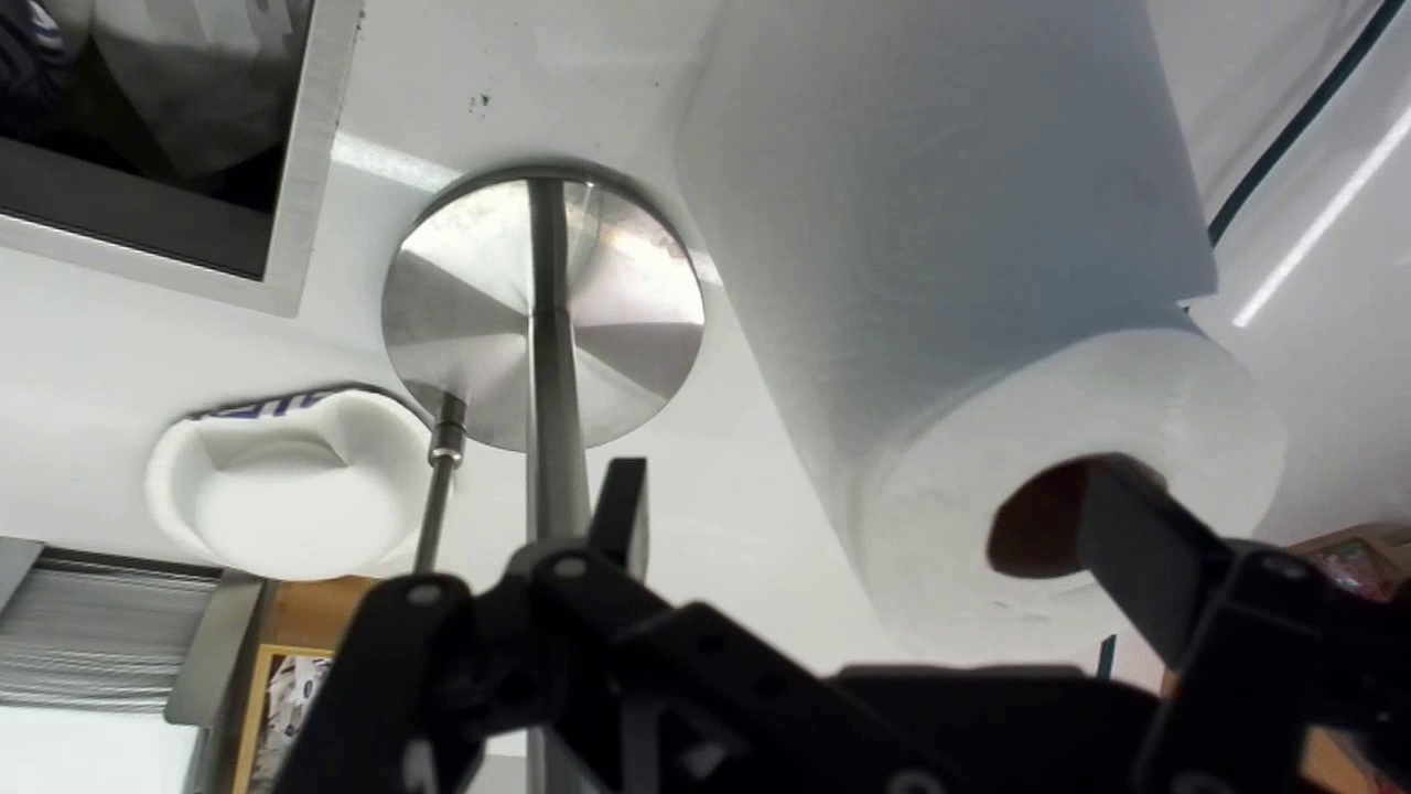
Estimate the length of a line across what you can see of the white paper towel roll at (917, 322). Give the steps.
True size ~ 12.2 cm
Opposite edges: (763, 373), (1203, 229)
Size in pixels = sqrt((1203 - 763)**2 + (373 - 229)**2) = 463 px
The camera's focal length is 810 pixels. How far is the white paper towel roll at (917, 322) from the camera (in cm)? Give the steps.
Depth = focal length * true size / size in pixels = 810 * 12.2 / 463 = 21.3 cm
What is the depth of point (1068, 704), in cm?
9.0
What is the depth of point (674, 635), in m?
0.092
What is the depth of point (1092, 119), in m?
0.201
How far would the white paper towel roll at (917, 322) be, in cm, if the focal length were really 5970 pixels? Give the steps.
Depth = focal length * true size / size in pixels = 5970 * 12.2 / 463 = 157.3 cm
